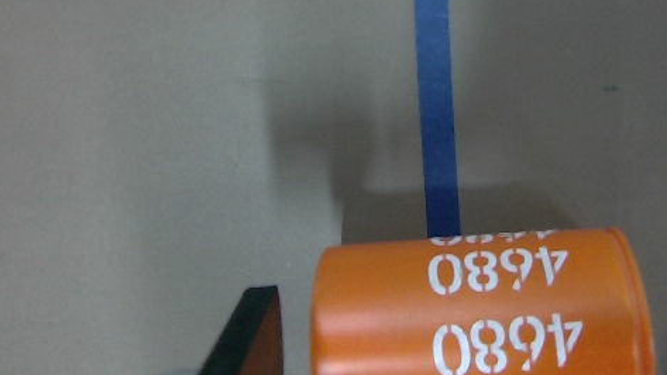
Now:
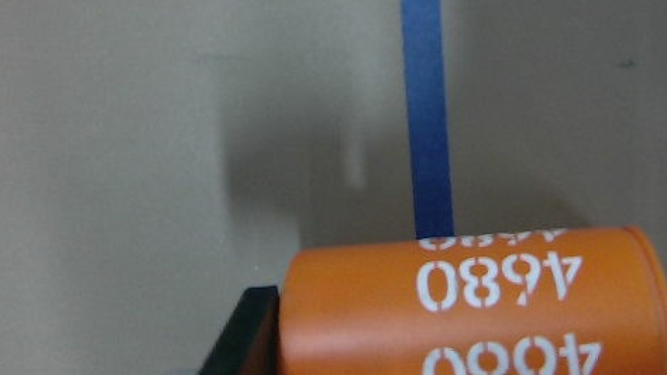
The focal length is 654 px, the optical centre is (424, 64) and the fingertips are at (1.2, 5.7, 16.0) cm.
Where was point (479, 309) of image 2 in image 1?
[480, 293]
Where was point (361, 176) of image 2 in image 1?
[381, 184]
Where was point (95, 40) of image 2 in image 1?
[154, 65]
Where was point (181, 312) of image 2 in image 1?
[222, 303]
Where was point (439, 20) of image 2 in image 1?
[448, 49]
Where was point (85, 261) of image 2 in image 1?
[140, 258]
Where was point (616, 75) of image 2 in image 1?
[601, 98]
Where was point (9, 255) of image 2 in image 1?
[73, 253]
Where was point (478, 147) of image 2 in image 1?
[482, 160]
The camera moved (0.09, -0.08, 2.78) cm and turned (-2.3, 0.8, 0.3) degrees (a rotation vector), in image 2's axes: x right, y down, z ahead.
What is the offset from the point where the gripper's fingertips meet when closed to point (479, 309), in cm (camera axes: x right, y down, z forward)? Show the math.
In image 1: (480, 293)
Lens distortion: small
Corrected for the turn = (480, 293) rotated by (2.3, -0.8, -0.3) degrees = (471, 263)
Disparity in y = 263 - 309 = -46 px
Pixels from centre = 263 - 64 = 199 px
Depth = (focal length · move down - pixels from centre · move ahead) / disparity = (654 · (-0.08) - 199 · 2.78) / (-46) = (-52.32 - 553.22) / (-46) = -605.54 / (-46) = 13.2 cm
Right of the camera = (x - centre x) · depth / focal length = (479 - 424) · 13.2 / 654 = 1.1 cm
Down from the camera = (y - centre y) · depth / focal length = (309 - 64) · 13.2 / 654 = 4.9 cm
From the fingertips = (right, down, depth) - fingertips = (1.1, 4.9, 13.2) - (1.2, 5.7, 16.0) = (-0.1, -0.8, -2.8) cm
Between the fingers? maybe
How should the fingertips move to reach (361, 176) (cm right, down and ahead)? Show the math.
In image 1: (381, 184)
Lens distortion: small
Corrected for the turn = (381, 184) rotated by (2.3, -0.8, -0.3) degrees = (373, 157)
Disparity in y = 157 - 176 = -19 px
Pixels from centre = 157 - 64 = 93 px
Depth = (focal length · move down - pixels from centre · move ahead) / disparity = (654 · (-0.08) - 93 · 2.78) / (-19) = (-52.32 - 258.54) / (-19) = -310.86 / (-19) = 16.4 cm
Right of the camera = (x - centre x) · depth / focal length = (361 - 424) · 16.4 / 654 = -1.6 cm
Down from the camera = (y - centre y) · depth / focal length = (176 - 64) · 16.4 / 654 = 2.8 cm
From the fingertips = (right, down, depth) - fingertips = (-1.6, 2.8, 16.4) - (1.2, 5.7, 16.0) = (-2.8, -2.9, 0.4) cm
Between the fingers? no
